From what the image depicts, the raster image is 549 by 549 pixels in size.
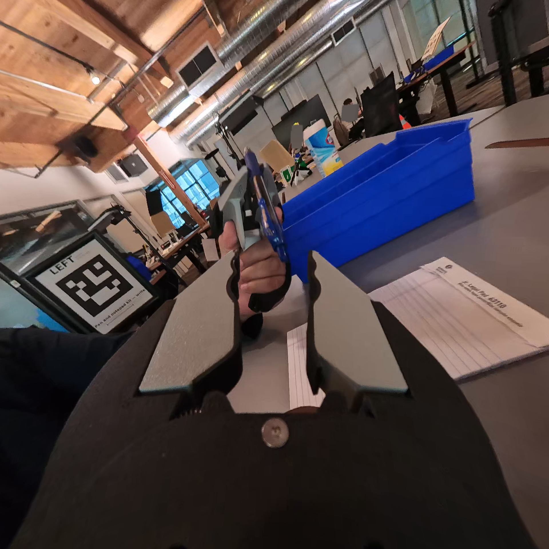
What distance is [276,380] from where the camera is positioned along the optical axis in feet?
0.83

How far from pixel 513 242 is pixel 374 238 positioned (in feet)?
0.49

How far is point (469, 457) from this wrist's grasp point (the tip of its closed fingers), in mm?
124

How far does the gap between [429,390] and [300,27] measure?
6486 mm

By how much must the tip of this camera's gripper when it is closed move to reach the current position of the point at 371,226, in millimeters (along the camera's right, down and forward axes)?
(141, -55, 182)

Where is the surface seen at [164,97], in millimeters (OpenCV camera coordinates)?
(-1822, -2939, 3828)

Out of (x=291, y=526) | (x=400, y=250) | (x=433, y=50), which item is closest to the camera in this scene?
(x=291, y=526)

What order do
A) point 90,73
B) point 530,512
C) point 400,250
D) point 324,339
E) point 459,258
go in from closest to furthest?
point 324,339, point 530,512, point 459,258, point 400,250, point 90,73

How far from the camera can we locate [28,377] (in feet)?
1.19

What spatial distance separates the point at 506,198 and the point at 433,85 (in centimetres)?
524.3

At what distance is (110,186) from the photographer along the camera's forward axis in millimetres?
4883

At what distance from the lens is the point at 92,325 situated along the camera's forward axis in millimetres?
766

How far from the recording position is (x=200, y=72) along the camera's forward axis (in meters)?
3.61

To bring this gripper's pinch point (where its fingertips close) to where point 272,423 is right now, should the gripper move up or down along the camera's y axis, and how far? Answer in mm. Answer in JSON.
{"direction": "down", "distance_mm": 48}

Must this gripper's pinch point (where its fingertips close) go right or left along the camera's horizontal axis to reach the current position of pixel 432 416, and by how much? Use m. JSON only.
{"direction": "right", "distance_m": 0.039}

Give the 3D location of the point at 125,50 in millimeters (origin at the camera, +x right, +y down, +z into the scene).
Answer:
(-1915, -2883, 2964)

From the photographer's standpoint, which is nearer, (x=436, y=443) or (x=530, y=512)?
(x=436, y=443)

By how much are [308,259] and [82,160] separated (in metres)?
6.16

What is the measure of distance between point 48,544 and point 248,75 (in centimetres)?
634.0

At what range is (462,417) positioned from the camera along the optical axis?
0.185 feet

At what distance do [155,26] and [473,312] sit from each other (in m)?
5.08

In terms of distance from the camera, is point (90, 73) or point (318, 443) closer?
point (318, 443)

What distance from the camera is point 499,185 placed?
308 mm

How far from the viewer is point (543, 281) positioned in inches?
7.11

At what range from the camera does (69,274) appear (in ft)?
2.40

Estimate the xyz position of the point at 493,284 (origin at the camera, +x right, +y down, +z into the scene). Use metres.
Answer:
(0.192, 0.009, 0.202)

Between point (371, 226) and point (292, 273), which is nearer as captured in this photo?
point (371, 226)
